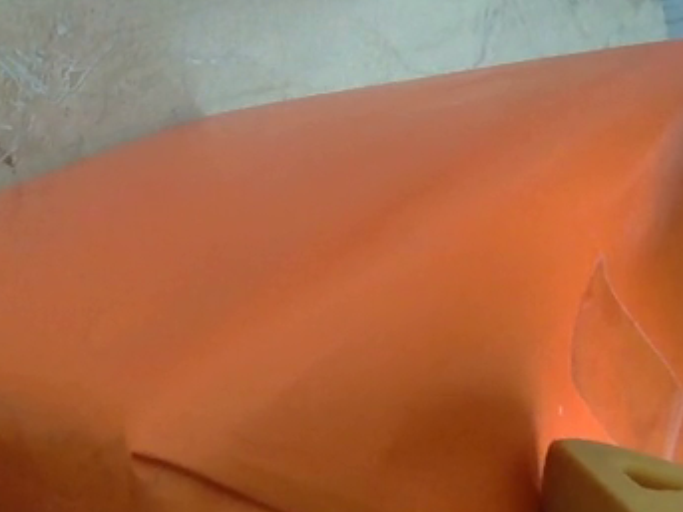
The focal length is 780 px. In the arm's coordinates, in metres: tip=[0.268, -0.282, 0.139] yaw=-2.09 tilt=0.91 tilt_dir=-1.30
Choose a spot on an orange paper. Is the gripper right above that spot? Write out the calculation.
Orange paper: at (243, 373)
Where the gripper would land: (235, 483)
Offset right in the picture ≈ -0.018 m
Offset up in the picture ≈ 0.015 m
Picture right, in the arm's axes = (cos(yaw), sin(yaw)) = (cos(-2.09), sin(-2.09)) = (-0.496, -0.868)
Picture up, in the arm's axes = (-sin(yaw), cos(yaw)) = (0.868, -0.496)
Move = offset right * picture right + offset up * picture up = -0.018 * (-0.496, -0.868) + 0.015 * (0.868, -0.496) = (0.022, 0.008) m
Goal = tip + move = (0.268, -0.282) + (0.022, 0.008) = (0.290, -0.274) m
Distance to move = sqrt(0.022^2 + 0.008^2) = 0.023 m
Lined up (within 0.02 m)? 0.023 >= 0.02, so no
